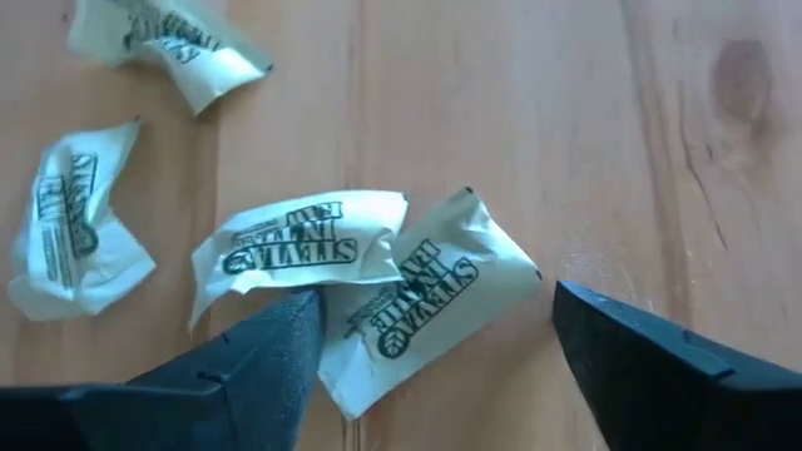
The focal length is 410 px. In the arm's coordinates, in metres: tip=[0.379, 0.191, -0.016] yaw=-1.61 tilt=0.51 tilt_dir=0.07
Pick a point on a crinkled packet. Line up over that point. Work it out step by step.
Crinkled packet: pixel (171, 33)
Spot straight below the gripper: (446, 296)
Error right in the image: about -0.075 m
Error up in the image: about 0.071 m
Image right, in the arm's axes = (cos(yaw), sin(yaw)) = (cos(-1.61), sin(-1.61)) = (-0.039, -0.999)
Image up, in the arm's axes = (-sin(yaw), cos(yaw)) = (0.999, -0.039)
Move = error right * image right + error up * image up = -0.075 * (-0.039, -0.999) + 0.071 * (0.999, -0.039) = (0.074, 0.072) m
Target = tip + move = (0.379, 0.191) + (0.074, 0.072) = (0.453, 0.263) m
Distance to move = sqrt(0.074^2 + 0.072^2) = 0.103 m
Lined up before moving (within 0.02 m)? 0.103 >= 0.02, so no
